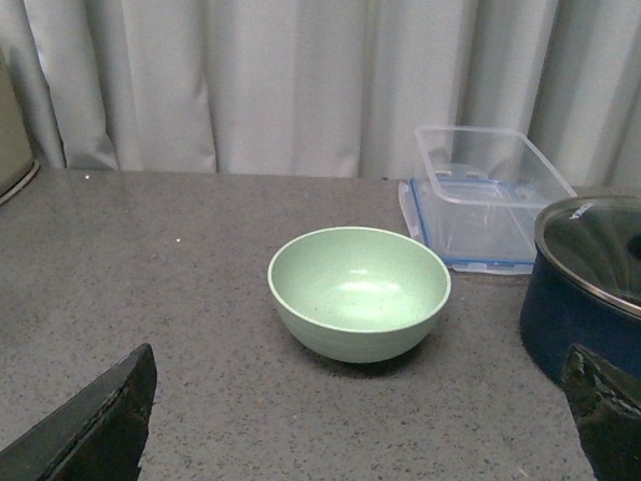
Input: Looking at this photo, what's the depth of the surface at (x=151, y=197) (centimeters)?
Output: 61.7 centimeters
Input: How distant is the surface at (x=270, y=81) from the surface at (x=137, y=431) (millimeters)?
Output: 573 millimeters
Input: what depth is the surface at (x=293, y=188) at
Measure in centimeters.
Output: 64.1 centimeters
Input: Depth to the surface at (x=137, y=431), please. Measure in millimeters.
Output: 89 millimeters
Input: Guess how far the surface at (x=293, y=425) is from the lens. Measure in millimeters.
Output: 319 millimeters
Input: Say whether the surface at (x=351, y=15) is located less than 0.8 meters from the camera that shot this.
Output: Yes
